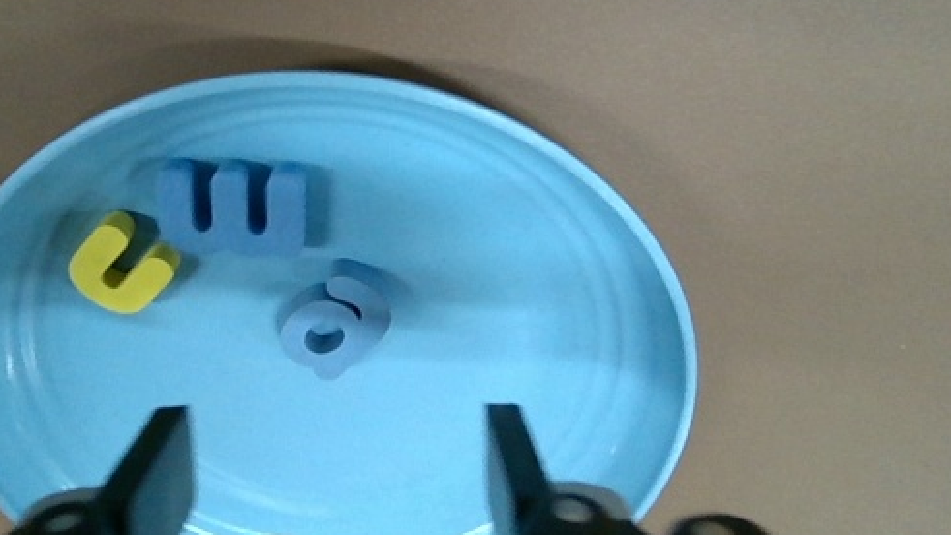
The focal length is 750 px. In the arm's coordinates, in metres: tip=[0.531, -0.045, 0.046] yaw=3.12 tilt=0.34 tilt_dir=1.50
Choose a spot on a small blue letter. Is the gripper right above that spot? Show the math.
Small blue letter: pixel (334, 324)
Where the gripper would land: (348, 310)
Offset right in the image ≈ -0.004 m
Offset up in the image ≈ -0.008 m
Image right, in the arm's axes = (cos(yaw), sin(yaw)) = (cos(3.12), sin(3.12)) = (-1.000, 0.022)
Image up, in the arm's axes = (-sin(yaw), cos(yaw)) = (-0.022, -1.000)
Move = offset right · image right + offset up · image up = -0.004 · (-1.000, 0.022) + (-0.008) · (-0.022, -1.000) = (0.004, 0.008) m
New position = tip + move = (0.531, -0.045) + (0.004, 0.008) = (0.535, -0.037) m
Length of the move = √(0.004² + 0.008²) = 0.009 m
Lined up (within 0.02 m)? 0.009 < 0.02, so yes
